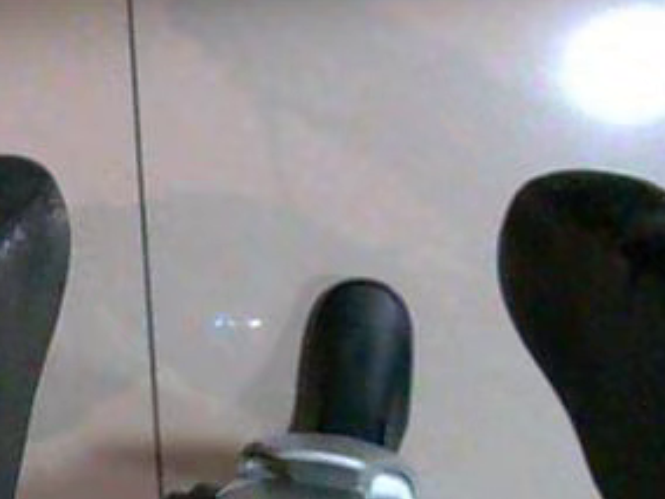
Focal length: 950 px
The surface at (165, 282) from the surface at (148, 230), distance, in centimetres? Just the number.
4

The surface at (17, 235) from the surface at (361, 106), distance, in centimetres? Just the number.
57

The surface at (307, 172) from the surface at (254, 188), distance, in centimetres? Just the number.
4

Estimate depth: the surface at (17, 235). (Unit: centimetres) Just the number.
8

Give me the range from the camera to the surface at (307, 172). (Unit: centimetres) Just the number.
64

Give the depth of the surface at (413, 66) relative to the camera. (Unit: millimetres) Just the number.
638

